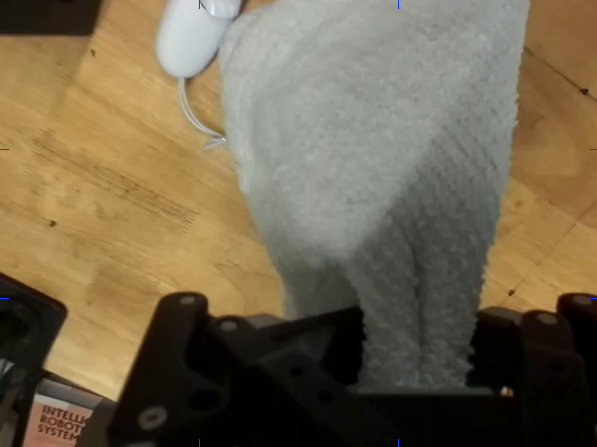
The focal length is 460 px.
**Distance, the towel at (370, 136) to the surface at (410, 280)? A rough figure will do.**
4 cm

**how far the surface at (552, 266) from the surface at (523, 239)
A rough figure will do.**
4 cm

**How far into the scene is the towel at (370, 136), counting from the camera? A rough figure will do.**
12 cm

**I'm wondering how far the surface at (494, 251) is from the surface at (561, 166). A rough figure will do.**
8 cm

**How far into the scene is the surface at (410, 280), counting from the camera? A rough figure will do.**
12 cm

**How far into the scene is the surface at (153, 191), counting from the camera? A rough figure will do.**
37 cm

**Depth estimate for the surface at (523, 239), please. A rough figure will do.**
38 cm

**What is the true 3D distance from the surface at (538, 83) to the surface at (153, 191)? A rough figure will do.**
30 cm

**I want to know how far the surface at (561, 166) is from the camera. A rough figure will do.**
36 cm

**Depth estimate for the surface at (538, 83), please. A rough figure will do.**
33 cm

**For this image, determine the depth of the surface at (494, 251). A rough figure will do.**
39 cm

